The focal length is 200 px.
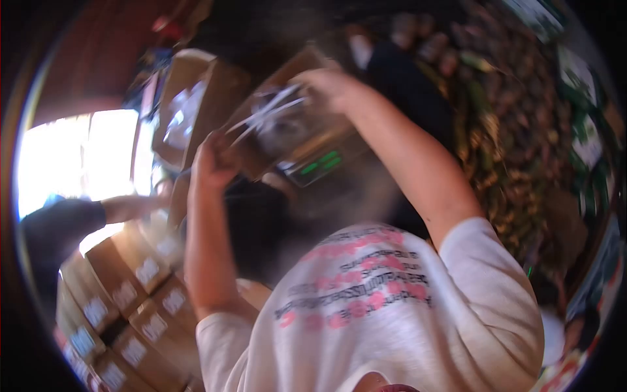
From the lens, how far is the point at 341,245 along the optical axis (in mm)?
298

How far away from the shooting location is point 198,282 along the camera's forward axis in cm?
24.0

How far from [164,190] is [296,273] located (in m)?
0.83

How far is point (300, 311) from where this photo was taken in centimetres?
20.5

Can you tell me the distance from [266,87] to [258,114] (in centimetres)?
5.7

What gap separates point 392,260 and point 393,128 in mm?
165

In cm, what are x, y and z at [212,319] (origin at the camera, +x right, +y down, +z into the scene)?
(-16.4, 17.8, 21.0)

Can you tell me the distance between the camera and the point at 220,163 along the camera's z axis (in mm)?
301

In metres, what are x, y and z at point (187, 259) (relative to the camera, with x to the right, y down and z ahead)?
(-0.224, 0.103, 0.252)

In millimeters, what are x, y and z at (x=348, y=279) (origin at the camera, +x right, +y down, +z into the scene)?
(25, 107, 237)

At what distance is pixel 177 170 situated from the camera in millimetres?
494

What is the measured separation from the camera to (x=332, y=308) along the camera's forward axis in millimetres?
207

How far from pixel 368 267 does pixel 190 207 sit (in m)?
0.28

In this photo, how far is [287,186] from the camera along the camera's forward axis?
646mm

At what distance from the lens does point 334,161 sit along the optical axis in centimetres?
64.3

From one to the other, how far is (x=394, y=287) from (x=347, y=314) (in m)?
0.06

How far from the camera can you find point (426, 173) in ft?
0.73
